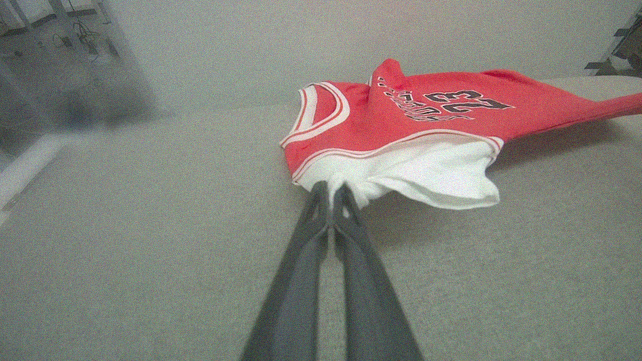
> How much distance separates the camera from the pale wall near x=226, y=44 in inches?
approx. 19.2 inches
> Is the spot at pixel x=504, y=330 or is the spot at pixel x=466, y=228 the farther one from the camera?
the spot at pixel x=466, y=228
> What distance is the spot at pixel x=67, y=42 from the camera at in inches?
approx. 62.8 inches
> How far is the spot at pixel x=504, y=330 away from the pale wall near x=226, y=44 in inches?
approx. 22.8 inches
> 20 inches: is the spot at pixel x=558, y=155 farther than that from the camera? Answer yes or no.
no
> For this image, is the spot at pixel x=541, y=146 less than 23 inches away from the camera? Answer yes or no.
yes
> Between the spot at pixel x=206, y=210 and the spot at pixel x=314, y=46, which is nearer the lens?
the spot at pixel x=206, y=210
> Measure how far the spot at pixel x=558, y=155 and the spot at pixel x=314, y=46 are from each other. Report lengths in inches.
approx. 17.7 inches
